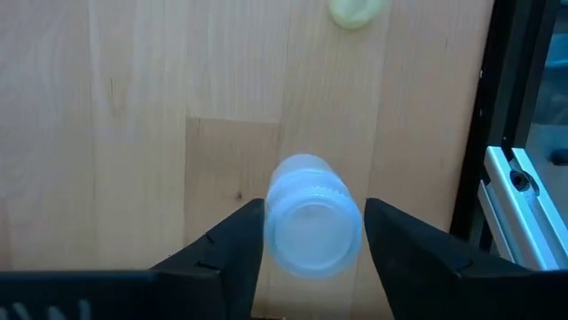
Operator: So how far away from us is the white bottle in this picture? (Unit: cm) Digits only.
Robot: 8.9
